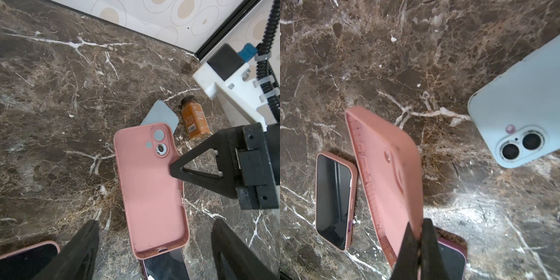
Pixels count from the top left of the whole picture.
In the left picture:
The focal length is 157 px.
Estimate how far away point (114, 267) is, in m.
0.208
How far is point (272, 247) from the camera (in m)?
0.441
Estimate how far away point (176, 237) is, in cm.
20.2
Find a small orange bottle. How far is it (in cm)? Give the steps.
Pixel: (195, 119)
Endpoints: (182, 121), (203, 113)
Apparent size = sqrt((203 - 182)^2 + (121 - 113)^2) = 22 px
Real size ≈ 5.6 cm
Distance = focal length * real size / apparent size = 157 * 5.6 / 22 = 40.0 cm
